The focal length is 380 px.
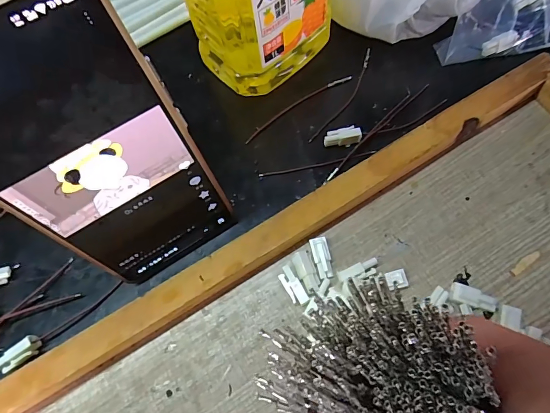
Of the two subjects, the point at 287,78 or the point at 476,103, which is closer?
the point at 476,103

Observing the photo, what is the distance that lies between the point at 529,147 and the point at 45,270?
1.111 feet

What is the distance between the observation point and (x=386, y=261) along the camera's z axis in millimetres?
234

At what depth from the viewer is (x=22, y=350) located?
233 millimetres

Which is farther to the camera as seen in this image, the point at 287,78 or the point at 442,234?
the point at 287,78

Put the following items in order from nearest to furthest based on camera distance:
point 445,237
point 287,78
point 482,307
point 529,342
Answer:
point 529,342
point 482,307
point 445,237
point 287,78

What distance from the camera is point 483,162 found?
0.253m

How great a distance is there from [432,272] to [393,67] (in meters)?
0.164

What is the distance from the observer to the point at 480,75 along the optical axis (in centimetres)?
30.0

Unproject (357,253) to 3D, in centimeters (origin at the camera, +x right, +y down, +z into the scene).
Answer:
(5.2, 3.0, 23.7)

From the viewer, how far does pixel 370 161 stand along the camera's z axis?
239 mm

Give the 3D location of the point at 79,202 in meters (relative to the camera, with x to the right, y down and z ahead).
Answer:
(-0.089, -0.002, 0.179)

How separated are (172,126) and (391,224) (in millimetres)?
148

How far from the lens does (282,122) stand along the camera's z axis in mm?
283

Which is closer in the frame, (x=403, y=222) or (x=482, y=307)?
(x=482, y=307)

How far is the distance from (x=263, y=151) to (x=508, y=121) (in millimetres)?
176

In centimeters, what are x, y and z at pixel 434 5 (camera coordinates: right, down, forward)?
(11.6, -14.6, 27.2)

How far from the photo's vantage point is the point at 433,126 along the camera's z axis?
0.245 m

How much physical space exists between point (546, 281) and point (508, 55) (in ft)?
0.581

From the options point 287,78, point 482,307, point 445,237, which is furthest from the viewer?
point 287,78

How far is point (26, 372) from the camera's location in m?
0.213

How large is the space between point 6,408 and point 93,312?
6.1cm

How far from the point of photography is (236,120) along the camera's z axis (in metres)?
0.288
